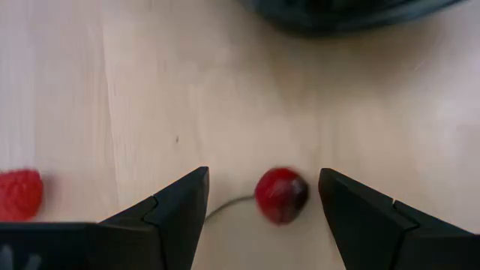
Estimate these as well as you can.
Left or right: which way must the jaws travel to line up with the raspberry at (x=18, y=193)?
Hmm, left.
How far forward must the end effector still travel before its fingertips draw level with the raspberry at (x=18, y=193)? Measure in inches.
About 0.3 inches, forward only.
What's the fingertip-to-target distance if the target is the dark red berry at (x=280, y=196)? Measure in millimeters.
About 11 millimeters straight-line.
